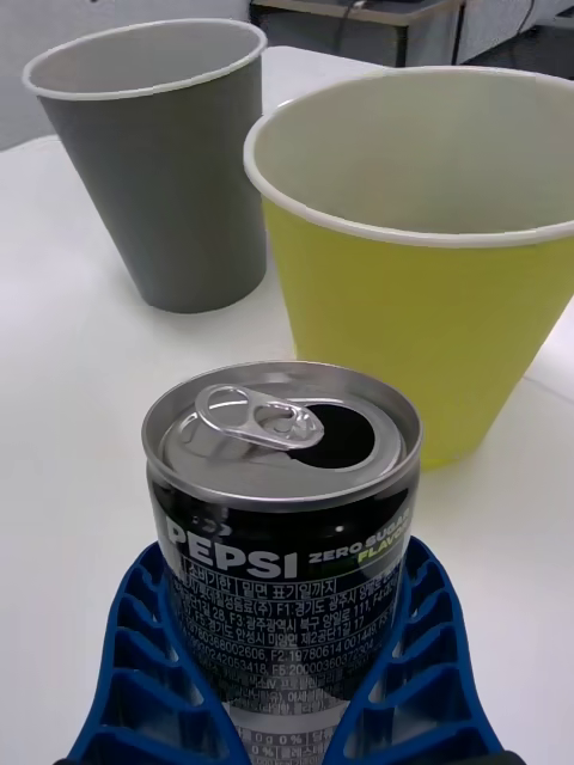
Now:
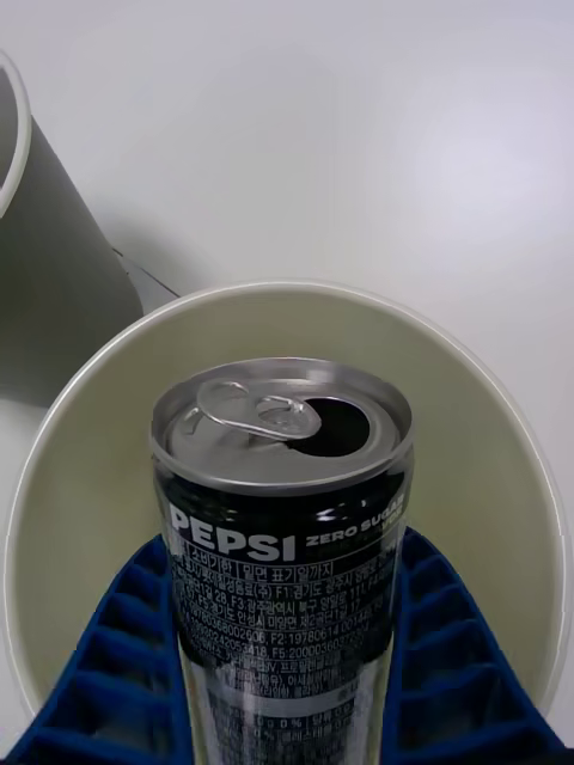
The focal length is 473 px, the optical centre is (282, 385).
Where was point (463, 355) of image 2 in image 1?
[554, 82]
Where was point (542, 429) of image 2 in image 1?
out of view
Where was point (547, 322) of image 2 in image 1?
out of view
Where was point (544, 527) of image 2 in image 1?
out of view
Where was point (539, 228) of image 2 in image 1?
out of view
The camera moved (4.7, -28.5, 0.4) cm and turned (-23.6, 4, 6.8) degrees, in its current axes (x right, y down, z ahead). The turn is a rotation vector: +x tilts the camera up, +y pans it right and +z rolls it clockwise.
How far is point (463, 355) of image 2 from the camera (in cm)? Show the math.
In image 1: (554, 82)
Lens distortion: too large to triangulate
Depth by eye ≈ 18.4 cm
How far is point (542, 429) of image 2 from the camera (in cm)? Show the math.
In image 1: out of view, so can't triangulate
Depth by eye ≈ 39.5 cm
